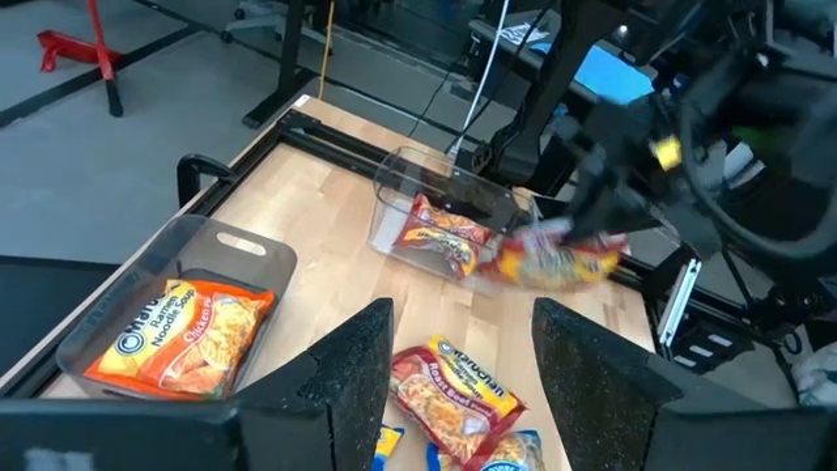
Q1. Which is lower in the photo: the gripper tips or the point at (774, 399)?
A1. the point at (774, 399)

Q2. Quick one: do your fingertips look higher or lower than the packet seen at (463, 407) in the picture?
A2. higher

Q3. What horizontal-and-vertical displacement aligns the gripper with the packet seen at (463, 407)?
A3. right 1.3 in, down 10.7 in

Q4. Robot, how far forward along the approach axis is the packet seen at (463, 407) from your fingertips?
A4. 10.7 in

